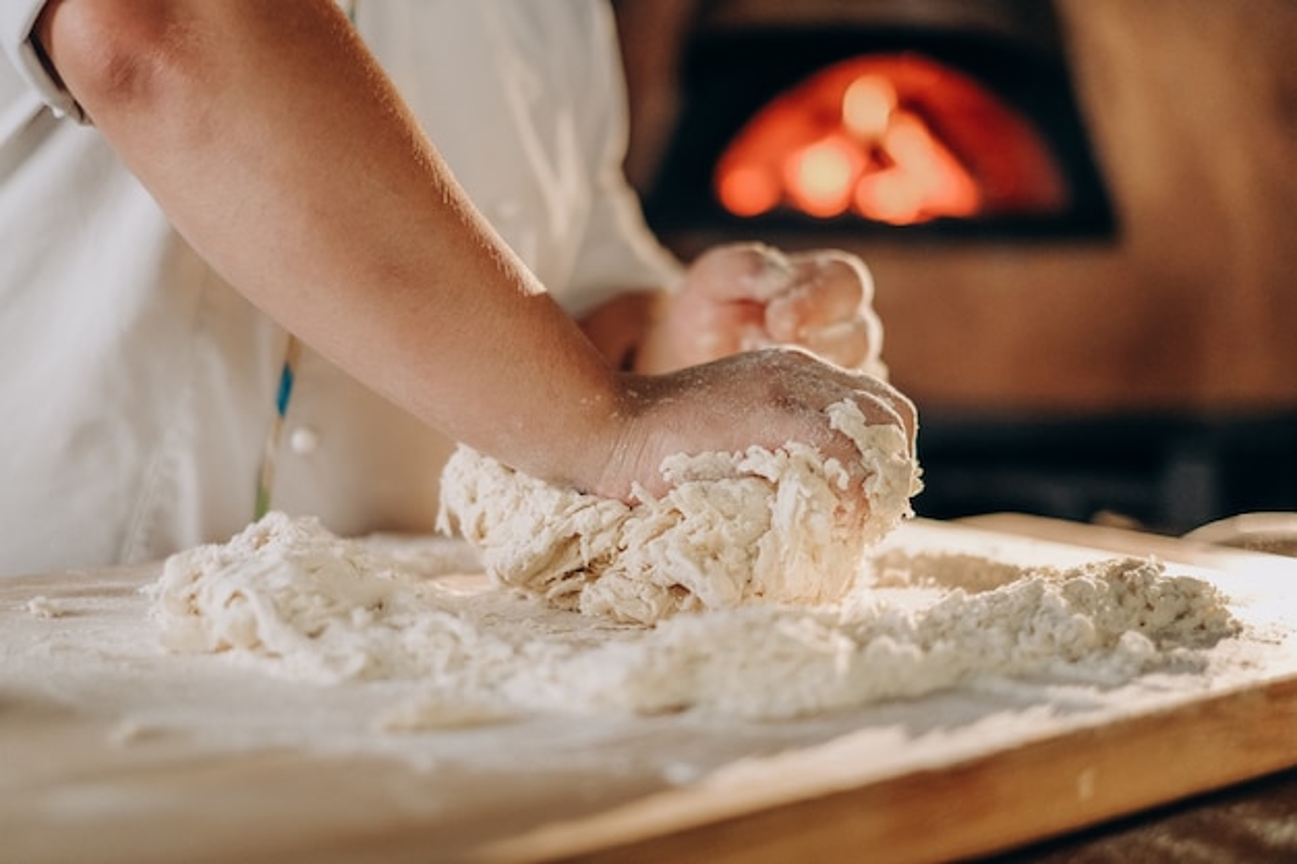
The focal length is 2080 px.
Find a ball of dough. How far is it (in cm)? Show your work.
Location: (688, 527)
Edge pixels: (444, 527), (908, 510)
Apparent size = sqrt((908 - 444)^2 + (527 - 510)^2) = 464 px
Real size: about 17.5 cm
Depth = focal length * real size / apparent size = 2080 * 17.5 / 464 = 78.4 cm
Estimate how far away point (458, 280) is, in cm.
74.7
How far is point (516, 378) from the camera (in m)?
0.762
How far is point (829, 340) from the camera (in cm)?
96.8
